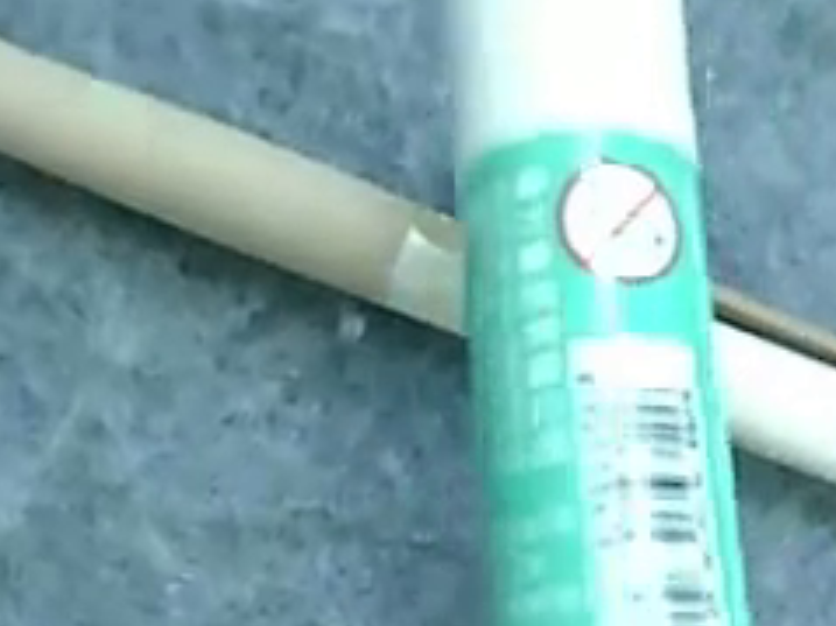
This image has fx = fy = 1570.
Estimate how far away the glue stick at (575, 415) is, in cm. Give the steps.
True span ≈ 1.9 cm
Endpoints: (476, 422), (717, 406)
Span in pixels = √((717 − 476)² + (422 − 406)²) = 242 px
Depth = focal length × true span / span in pixels = 1570 × 1.9 / 242 = 12.3 cm
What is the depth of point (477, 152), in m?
0.124
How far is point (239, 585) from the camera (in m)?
0.161
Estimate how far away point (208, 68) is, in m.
0.157
